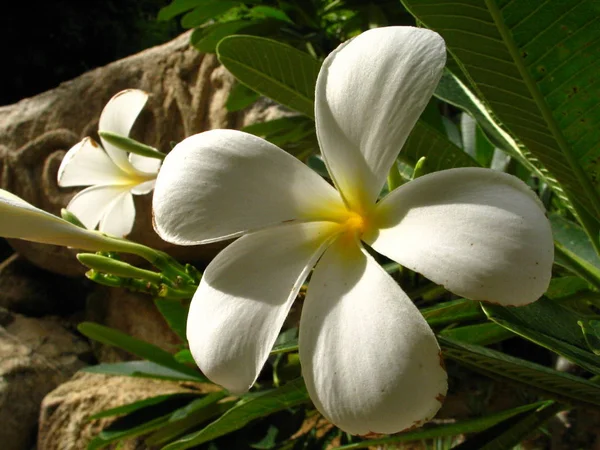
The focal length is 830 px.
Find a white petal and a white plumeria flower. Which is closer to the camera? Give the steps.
White petal: pixel (366, 347), depth ≈ 15.8 cm
White plumeria flower: pixel (330, 231), depth ≈ 18.1 cm
Comparison: 15.8 < 18.1
Closer: white petal
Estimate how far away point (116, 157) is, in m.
0.269
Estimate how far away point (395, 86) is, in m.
0.166
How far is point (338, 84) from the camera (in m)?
0.171
